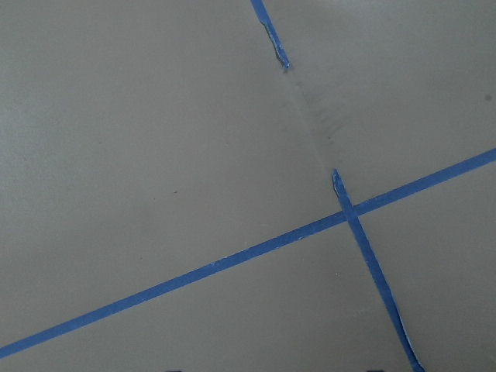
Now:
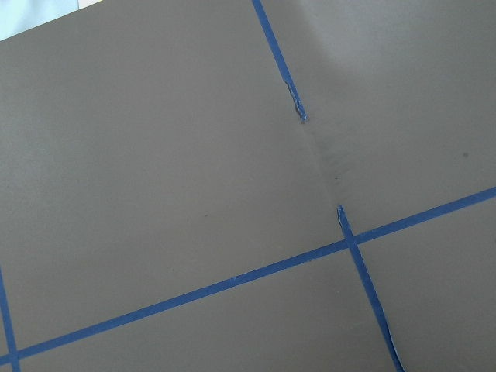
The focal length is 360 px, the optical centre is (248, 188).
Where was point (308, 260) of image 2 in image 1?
[299, 238]
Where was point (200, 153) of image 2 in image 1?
[164, 117]
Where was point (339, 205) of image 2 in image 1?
[333, 170]
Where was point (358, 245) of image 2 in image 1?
[359, 216]
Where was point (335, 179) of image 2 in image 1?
[328, 138]
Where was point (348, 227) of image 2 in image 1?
[346, 196]
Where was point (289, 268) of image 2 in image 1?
[277, 249]
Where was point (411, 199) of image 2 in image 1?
[422, 157]
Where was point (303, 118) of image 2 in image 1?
[286, 66]
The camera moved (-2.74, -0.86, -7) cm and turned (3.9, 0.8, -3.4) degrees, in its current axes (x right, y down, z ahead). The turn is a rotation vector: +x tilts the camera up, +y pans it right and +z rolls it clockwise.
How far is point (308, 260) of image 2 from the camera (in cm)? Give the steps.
Same point in image 1: (299, 238)
Lens distortion: small
Corrected for the turn = (299, 238) rotated by (-3.9, -0.8, 3.4) degrees = (291, 266)
Disparity in x = 291 - 308 = -17 px
Pixels from centre = 291 - 248 = 43 px
Depth = (focal length · move right - pixels from centre · move ahead) / disparity = (360 · (-2.74) - 43 · (-7)) / (-17) = (-986.4 - (-301)) / (-17) = -685.4 / (-17) = 40.3 cm
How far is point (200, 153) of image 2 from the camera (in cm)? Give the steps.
Same point in image 1: (164, 117)
Lens distortion: small
Corrected for the turn = (164, 117) rotated by (-3.9, -0.8, 3.4) degrees = (163, 137)
Disparity in x = 163 - 200 = -37 px
Pixels from centre = 163 - 248 = -85 px
Depth = (focal length · move right - pixels from centre · move ahead) / disparity = (360 · (-2.74) - (-85) · (-7)) / (-37) = (-986.4 - 595) / (-37) = -1581.4 / (-37) = 42.7 cm
